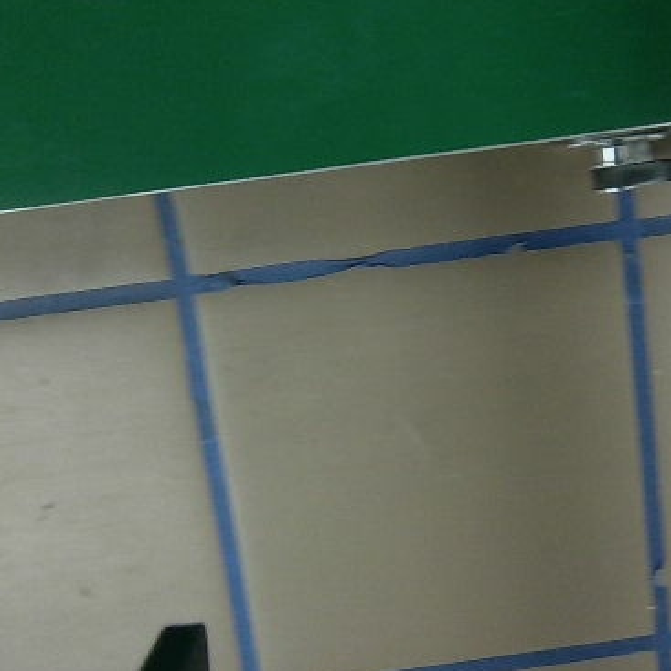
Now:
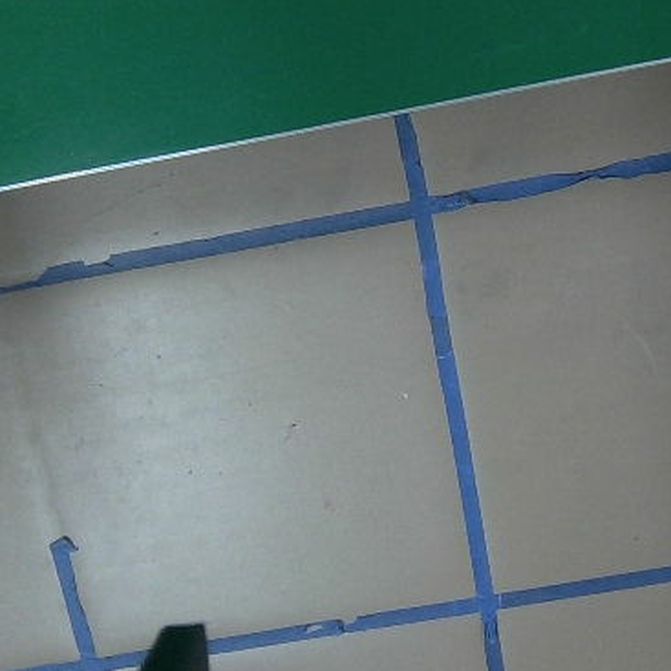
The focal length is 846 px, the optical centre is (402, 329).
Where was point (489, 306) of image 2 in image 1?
[255, 391]
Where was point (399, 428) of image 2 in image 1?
[160, 514]
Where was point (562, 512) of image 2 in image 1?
[331, 606]
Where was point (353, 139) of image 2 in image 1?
[113, 214]
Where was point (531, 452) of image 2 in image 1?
[299, 543]
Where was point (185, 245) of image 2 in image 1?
out of view
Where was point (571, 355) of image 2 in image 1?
[341, 445]
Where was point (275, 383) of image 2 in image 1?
[28, 463]
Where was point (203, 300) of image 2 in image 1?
out of view
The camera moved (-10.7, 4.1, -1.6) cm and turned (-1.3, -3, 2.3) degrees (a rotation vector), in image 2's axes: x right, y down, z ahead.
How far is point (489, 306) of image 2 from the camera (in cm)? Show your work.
In image 1: (255, 391)
Lens distortion: small
Corrected for the turn = (255, 391) rotated by (1.3, 3, -2.3) degrees = (303, 376)
Parallax in x = 303 − 489 = -186 px
Pixels from centre = 303 − 402 = -99 px
Depth = (focal length × move right − pixels from centre × move ahead) / parallax = (846 × (-10.7) − (-99) × (-1.6)) / (-186) = (-9052.2 − 158.4) / (-186) = -9210.6 / (-186) = 49.5 cm
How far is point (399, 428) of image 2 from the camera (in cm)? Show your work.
In image 1: (160, 514)
Lens distortion: small
Corrected for the turn = (160, 514) rotated by (1.3, 3, -2.3) degrees = (215, 500)
Parallax in x = 215 − 399 = -184 px
Pixels from centre = 215 − 402 = -187 px
Depth = (focal length × move right − pixels from centre × move ahead) / parallax = (846 × (-10.7) − (-187) × (-1.6)) / (-184) = (-9052.2 − 299.2) / (-184) = -9351.4 / (-184) = 50.8 cm
